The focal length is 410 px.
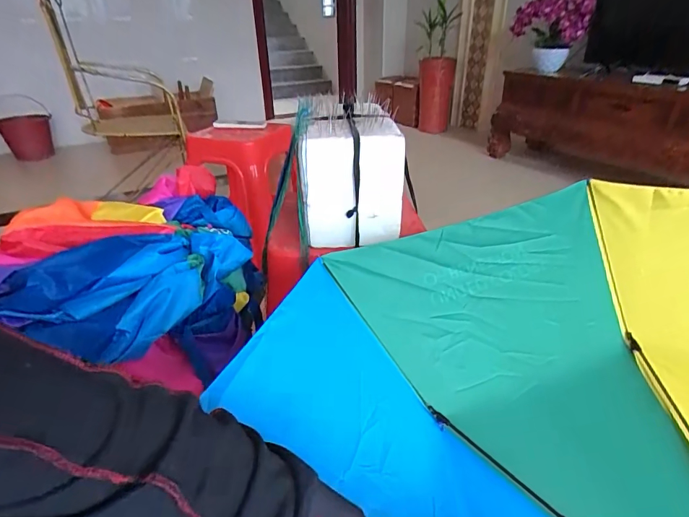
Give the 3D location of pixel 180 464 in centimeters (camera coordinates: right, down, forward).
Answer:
(-9.9, 12.4, 24.8)

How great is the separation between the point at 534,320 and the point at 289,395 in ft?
0.964

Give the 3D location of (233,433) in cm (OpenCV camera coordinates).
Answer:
(-7.5, 11.8, 27.8)

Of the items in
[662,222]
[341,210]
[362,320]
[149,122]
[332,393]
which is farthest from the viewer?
[149,122]

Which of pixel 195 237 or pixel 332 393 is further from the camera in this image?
pixel 195 237

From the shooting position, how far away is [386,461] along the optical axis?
38.5 cm

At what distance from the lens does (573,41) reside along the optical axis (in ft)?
6.437

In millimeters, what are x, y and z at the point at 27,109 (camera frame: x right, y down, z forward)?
(-1692, -797, 2196)

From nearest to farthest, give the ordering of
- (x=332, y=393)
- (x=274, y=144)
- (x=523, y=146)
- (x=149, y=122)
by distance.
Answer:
(x=332, y=393), (x=274, y=144), (x=149, y=122), (x=523, y=146)

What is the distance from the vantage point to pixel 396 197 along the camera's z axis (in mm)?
644

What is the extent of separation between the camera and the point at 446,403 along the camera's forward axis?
44.8 cm

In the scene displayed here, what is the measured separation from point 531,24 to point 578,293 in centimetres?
196.3

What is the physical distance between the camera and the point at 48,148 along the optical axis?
2.305 metres

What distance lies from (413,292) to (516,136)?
190.8 cm

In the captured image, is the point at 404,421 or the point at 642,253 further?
the point at 642,253

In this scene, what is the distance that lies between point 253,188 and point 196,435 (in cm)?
114.7

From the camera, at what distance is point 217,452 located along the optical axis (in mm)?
266

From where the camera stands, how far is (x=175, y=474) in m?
0.242

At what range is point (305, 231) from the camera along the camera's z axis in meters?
0.666

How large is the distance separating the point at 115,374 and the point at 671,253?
0.594 m

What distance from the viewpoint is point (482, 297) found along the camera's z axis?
48.8 cm

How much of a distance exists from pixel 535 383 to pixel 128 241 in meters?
0.604

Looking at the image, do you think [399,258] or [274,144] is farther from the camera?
[274,144]
